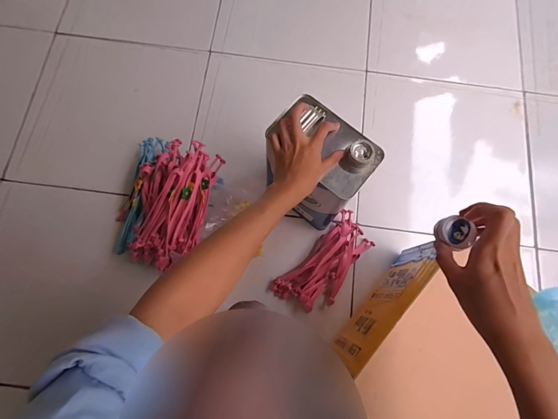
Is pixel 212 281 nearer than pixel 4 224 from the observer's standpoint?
Yes

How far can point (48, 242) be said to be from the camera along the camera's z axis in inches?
26.76

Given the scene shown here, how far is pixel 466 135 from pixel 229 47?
63.4cm

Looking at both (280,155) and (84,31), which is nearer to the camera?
(280,155)

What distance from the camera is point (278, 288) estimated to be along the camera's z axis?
636 millimetres

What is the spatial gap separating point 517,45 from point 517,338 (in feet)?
2.833

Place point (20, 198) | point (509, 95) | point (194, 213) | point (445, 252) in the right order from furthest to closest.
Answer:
point (509, 95) > point (20, 198) > point (194, 213) > point (445, 252)

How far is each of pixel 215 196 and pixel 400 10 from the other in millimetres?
698

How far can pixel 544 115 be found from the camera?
0.945m

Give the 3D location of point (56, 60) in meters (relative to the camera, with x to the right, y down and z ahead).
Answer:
(-0.536, -0.359, 0.759)

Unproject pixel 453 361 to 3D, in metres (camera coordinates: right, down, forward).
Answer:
(0.219, 0.191, 0.396)

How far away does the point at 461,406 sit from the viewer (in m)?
0.385

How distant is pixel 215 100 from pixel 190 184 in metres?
0.293

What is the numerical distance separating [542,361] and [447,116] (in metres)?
0.683

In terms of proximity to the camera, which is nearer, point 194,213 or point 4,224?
point 194,213

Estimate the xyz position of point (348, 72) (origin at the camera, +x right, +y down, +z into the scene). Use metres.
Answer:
(0.173, -0.340, 0.784)

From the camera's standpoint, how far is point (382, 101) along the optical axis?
78.0 centimetres

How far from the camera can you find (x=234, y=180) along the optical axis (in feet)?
2.308

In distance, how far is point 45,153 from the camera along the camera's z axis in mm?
741

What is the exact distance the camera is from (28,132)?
717 mm

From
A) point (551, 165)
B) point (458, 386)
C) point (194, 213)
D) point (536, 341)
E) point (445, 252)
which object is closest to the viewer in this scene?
point (536, 341)

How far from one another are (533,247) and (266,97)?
697 millimetres

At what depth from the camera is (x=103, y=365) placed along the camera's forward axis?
0.211 metres
